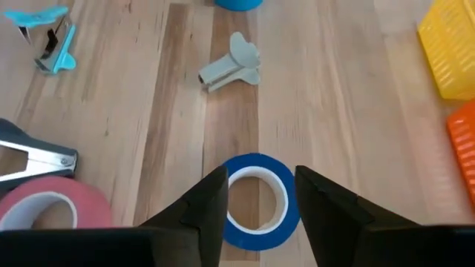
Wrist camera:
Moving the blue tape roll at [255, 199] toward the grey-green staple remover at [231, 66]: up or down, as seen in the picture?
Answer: Up
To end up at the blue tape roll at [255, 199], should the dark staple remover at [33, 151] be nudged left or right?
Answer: Right
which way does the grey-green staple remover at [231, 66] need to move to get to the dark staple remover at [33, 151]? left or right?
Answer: Left
